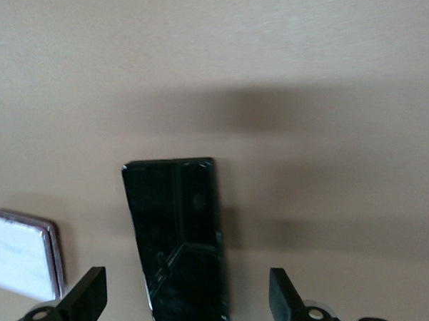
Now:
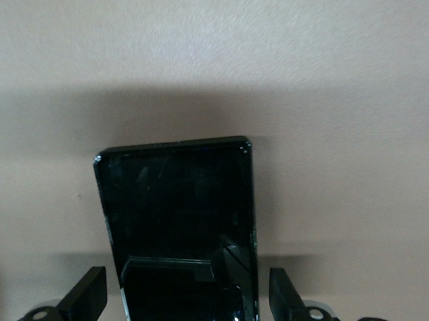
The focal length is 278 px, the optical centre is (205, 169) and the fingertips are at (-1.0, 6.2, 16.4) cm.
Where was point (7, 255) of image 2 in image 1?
[76, 218]
